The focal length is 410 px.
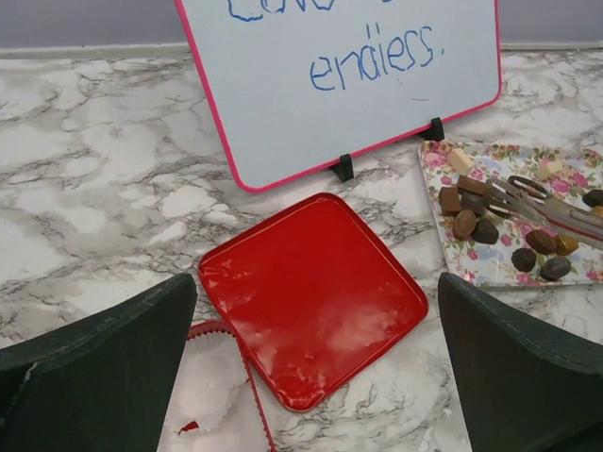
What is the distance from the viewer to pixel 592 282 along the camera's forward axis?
17.92 inches

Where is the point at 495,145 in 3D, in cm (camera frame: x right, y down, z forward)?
(27.2, -11.2, 55.0)

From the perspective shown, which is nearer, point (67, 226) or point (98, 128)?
point (67, 226)

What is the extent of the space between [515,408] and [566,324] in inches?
17.38

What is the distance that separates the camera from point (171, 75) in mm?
573

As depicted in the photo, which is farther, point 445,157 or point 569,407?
point 445,157

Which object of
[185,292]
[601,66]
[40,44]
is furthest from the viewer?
[601,66]

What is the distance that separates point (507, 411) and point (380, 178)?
0.45m

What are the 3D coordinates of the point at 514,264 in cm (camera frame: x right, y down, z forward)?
(25.4, 4.6, 46.5)

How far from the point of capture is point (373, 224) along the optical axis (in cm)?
48.0

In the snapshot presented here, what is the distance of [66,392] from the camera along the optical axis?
0.08 meters

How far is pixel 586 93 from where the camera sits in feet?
2.19

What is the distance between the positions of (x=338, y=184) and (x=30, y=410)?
45.1 cm

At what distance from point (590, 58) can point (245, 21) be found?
69.3 centimetres

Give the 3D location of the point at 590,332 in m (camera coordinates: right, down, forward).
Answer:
(0.328, 0.121, 0.434)

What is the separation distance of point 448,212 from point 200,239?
0.29 meters

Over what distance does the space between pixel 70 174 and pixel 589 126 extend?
2.442 ft

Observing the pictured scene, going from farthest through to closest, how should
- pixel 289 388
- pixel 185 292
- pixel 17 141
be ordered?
pixel 17 141, pixel 289 388, pixel 185 292

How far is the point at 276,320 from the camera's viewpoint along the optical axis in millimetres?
404

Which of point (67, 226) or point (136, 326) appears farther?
point (67, 226)

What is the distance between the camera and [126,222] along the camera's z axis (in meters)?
0.45

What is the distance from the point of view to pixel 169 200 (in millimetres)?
468

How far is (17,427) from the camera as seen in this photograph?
2.68 inches
